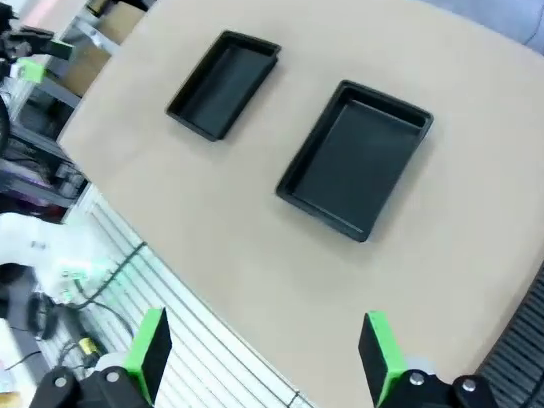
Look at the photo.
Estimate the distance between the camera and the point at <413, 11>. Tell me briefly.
Estimated at 19.6 inches.
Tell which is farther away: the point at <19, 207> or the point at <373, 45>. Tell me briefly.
Probably the point at <19, 207>.
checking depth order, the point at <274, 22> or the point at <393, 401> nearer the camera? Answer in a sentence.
The point at <393, 401> is the nearer one.
